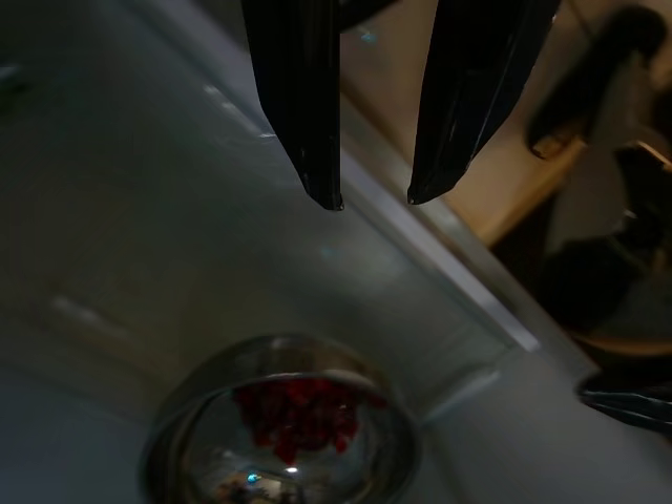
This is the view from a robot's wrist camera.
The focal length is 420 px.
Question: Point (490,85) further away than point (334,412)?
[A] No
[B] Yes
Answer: [A] No

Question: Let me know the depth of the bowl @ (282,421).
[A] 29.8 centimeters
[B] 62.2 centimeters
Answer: [A] 29.8 centimeters

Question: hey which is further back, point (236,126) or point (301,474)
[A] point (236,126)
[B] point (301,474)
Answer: [B] point (301,474)

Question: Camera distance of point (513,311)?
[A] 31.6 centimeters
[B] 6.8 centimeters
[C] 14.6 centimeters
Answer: [A] 31.6 centimeters

